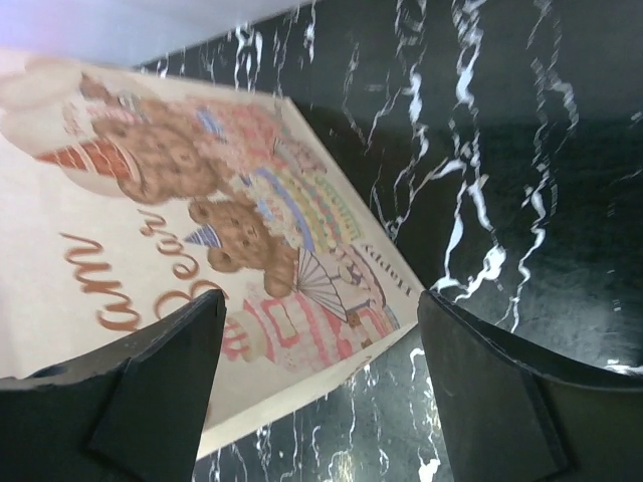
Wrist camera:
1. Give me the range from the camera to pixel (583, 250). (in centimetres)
20.5 cm
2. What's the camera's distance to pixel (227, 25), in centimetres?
36.4 cm
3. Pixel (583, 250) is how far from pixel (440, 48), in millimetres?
146 mm
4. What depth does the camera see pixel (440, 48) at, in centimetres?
24.3 cm
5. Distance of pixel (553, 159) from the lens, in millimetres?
209 mm
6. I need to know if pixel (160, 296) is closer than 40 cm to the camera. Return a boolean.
True
